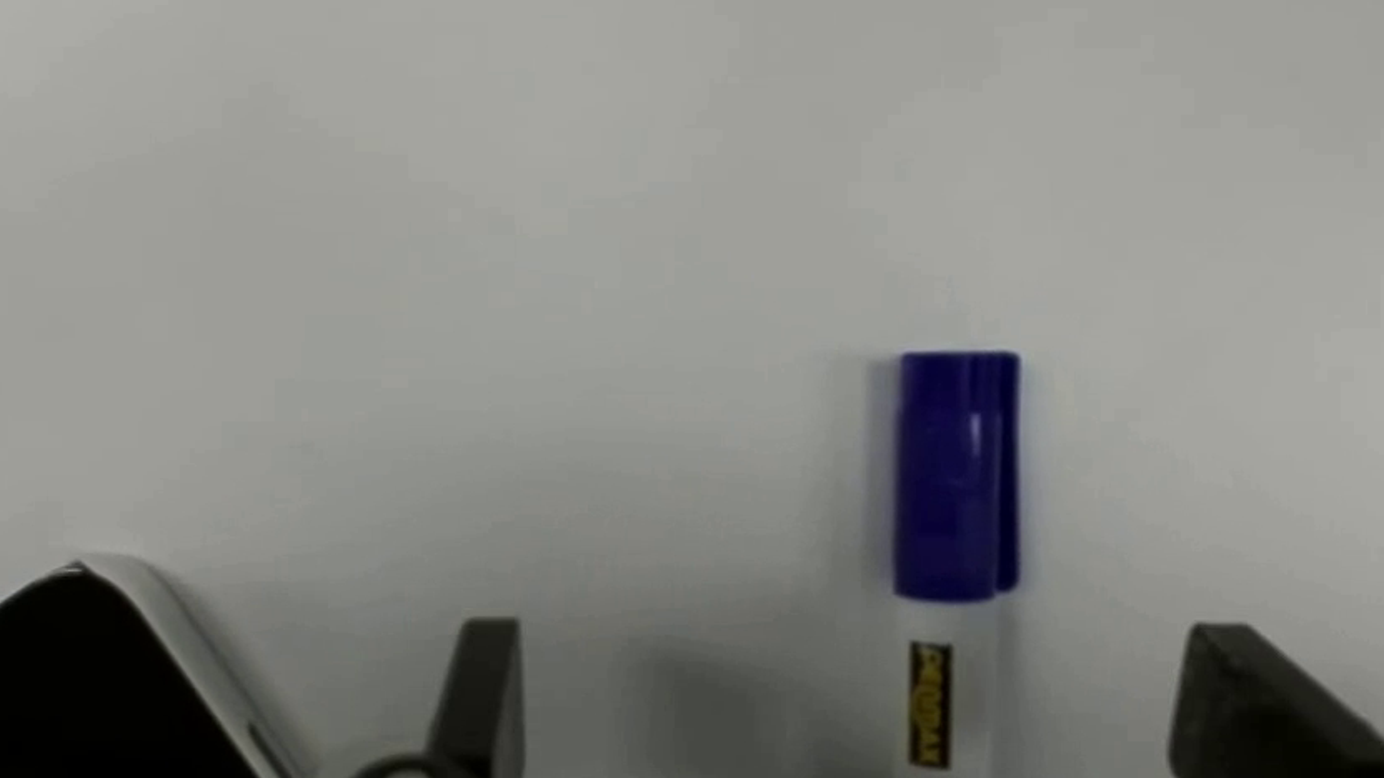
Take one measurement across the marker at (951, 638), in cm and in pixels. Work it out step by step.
Physical span ≈ 1.5 cm
Endpoints: (897, 637), (998, 639)
Span in pixels = √((998 - 897)² + (639 - 637)²) = 101 px
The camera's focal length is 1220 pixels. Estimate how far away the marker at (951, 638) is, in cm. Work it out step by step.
Distance from the camera = focal length × physical span / span in pixels = 1220 × 1.5 / 101 = 18.1 cm
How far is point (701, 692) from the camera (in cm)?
19.8
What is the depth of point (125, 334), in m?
0.189
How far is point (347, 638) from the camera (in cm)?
19.6
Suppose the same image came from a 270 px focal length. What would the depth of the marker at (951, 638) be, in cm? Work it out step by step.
Distance from the camera = focal length × physical span / span in pixels = 270 × 1.5 / 101 = 4.0 cm
